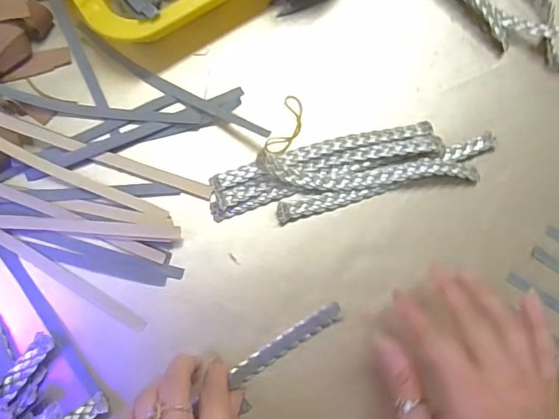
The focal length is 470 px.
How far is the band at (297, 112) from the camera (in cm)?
35.5
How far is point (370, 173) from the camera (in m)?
0.334
